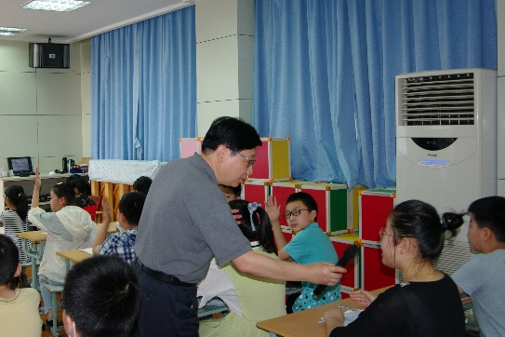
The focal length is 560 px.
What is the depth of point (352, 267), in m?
2.10
